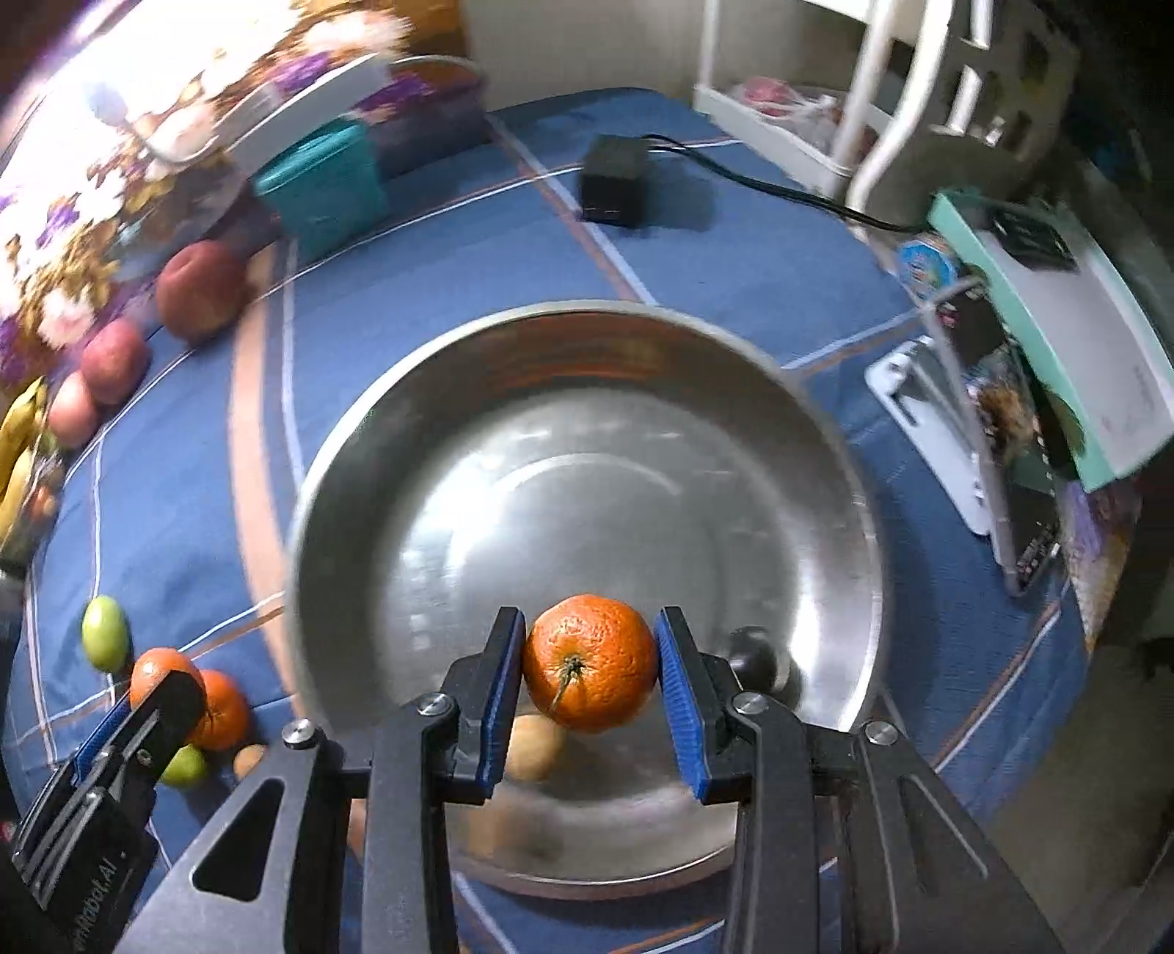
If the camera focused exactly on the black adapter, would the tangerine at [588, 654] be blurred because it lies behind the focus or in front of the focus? in front of the focus
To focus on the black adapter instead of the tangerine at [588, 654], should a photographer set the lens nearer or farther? farther
